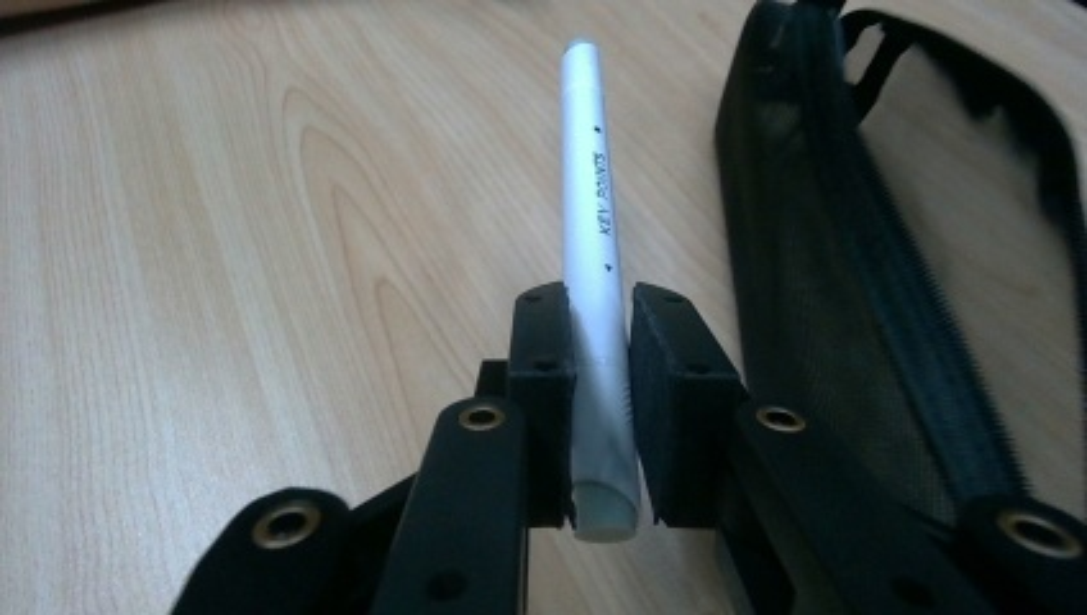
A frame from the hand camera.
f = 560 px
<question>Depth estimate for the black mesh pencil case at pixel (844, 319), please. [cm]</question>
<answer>~12.3cm</answer>
